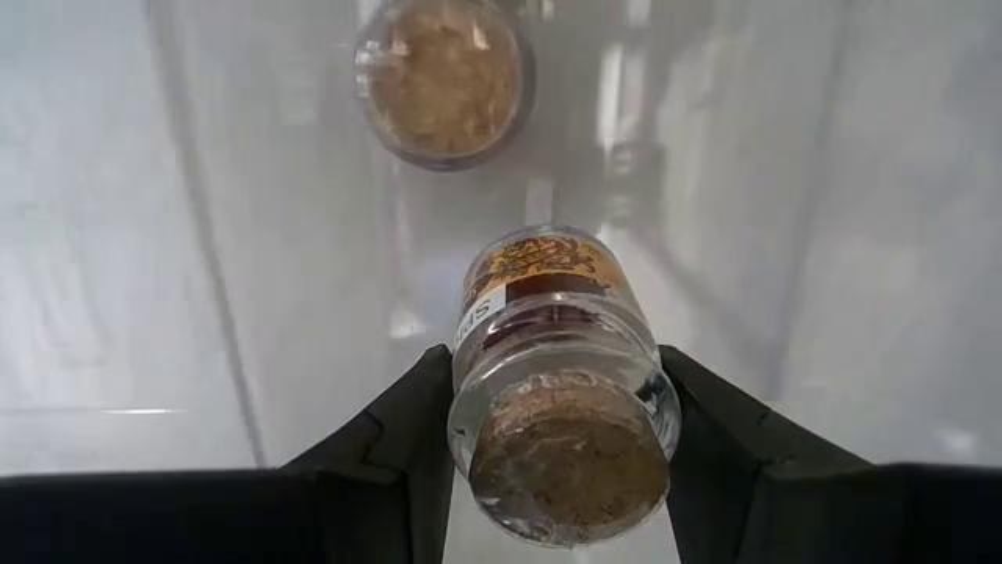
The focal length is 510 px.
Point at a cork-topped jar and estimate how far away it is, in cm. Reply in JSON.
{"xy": [556, 400], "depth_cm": 7.5}
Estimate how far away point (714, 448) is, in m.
0.07
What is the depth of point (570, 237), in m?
0.11
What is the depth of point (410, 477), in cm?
6.6
